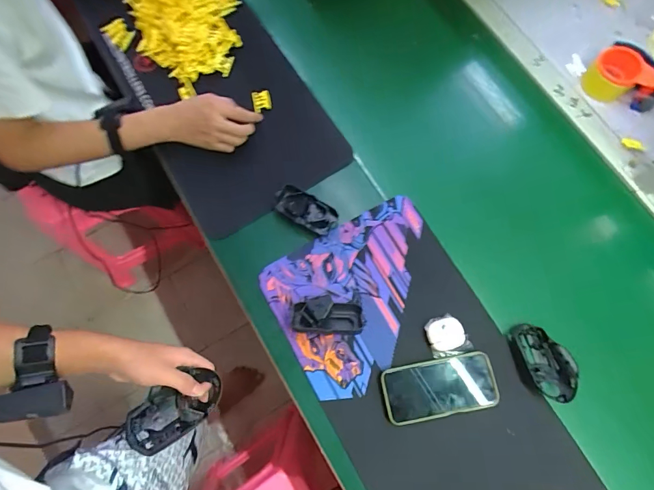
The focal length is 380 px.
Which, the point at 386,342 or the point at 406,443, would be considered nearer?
the point at 386,342

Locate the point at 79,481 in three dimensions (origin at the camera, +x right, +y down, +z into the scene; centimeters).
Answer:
(-33.8, 32.4, 51.6)

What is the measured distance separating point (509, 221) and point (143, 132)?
1.157 metres

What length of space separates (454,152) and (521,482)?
1.029 m

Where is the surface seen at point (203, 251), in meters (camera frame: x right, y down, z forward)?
(-0.424, 0.023, 1.293)

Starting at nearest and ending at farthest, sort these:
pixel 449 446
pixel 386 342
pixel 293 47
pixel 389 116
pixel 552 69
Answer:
pixel 386 342 → pixel 449 446 → pixel 552 69 → pixel 293 47 → pixel 389 116

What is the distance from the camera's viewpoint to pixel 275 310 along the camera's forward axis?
60.9cm

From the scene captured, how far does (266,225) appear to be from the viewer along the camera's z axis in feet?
2.112

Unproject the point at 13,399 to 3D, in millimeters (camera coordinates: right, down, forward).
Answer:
(-331, 164, 399)

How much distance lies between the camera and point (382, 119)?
1365mm

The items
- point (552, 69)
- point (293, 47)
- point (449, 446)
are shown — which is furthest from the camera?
point (293, 47)

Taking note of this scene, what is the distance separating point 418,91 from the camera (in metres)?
1.215

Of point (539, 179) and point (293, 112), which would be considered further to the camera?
point (539, 179)

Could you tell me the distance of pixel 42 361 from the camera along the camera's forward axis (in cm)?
41.5

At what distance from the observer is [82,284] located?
133.5cm

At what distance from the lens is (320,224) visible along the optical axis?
2.083 ft

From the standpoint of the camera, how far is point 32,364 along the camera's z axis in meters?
0.413

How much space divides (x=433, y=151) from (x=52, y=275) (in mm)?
1423

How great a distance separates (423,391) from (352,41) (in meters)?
0.954

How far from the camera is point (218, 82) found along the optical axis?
2.355 ft

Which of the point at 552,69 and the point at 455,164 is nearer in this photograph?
the point at 552,69

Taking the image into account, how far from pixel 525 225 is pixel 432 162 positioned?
0.395m

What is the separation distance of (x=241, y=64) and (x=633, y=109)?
0.765 metres
